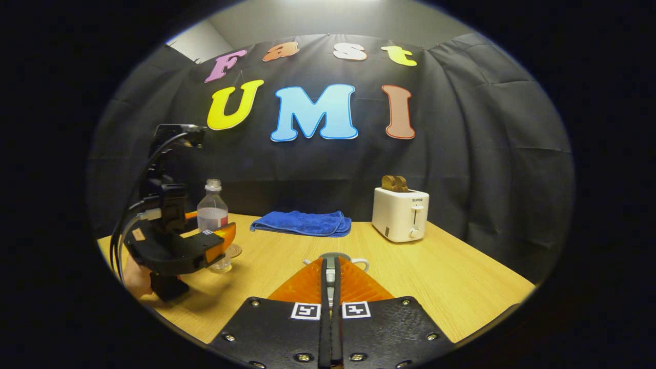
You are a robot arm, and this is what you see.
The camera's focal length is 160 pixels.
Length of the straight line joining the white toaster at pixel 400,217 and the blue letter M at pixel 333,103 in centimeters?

55.1 cm

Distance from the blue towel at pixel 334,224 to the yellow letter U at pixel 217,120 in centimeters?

75.0 cm

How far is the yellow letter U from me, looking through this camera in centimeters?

57.7 cm

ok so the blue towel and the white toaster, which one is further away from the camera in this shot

The blue towel

